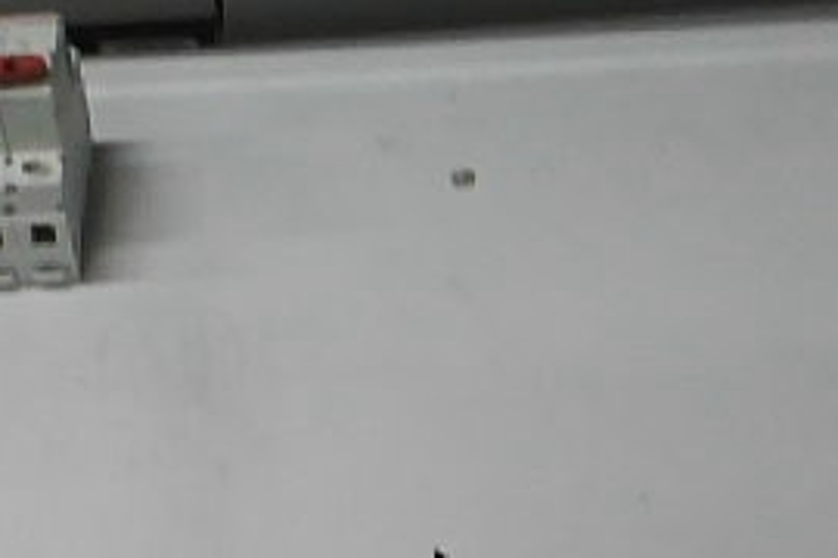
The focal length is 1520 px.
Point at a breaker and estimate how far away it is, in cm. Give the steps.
Pixel: (17, 116)
Edges: (4, 16), (36, 284)
Apparent size = sqrt((36 - 4)^2 + (284 - 16)^2) = 270 px
Real size: about 8.6 cm
Distance from the camera = focal length * real size / apparent size = 1520 * 8.6 / 270 = 48.4 cm
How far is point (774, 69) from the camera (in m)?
0.558
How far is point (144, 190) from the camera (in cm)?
53.7
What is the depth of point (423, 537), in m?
0.417
